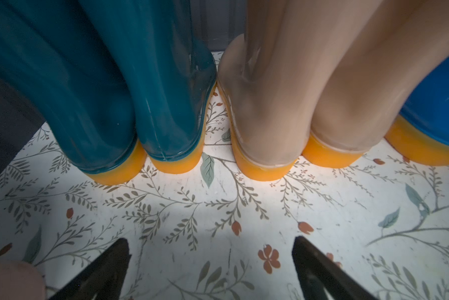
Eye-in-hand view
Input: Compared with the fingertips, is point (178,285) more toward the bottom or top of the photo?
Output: Bottom.
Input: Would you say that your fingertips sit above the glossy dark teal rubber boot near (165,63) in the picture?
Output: No.
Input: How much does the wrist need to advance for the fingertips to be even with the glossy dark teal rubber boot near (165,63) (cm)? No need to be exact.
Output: About 4 cm.
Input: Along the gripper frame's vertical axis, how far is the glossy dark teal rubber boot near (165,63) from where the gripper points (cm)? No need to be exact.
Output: Up by 9 cm.
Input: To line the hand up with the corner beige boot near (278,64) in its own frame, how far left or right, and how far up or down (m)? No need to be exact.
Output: Right by 0.03 m, up by 0.09 m.
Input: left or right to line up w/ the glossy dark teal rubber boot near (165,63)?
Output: Left.
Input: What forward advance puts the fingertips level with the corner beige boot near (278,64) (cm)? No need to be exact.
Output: About 3 cm.
